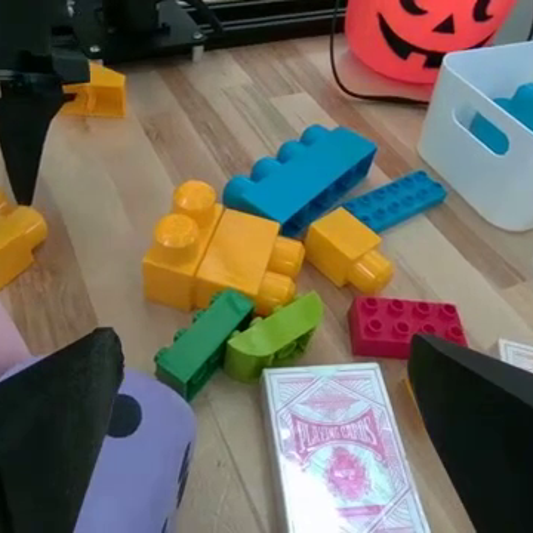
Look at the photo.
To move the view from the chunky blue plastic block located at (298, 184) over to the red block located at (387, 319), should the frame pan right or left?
right
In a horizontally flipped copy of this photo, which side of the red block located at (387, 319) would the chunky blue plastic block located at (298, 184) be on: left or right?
right
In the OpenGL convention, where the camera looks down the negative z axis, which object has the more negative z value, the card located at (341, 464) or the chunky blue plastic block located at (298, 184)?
the chunky blue plastic block
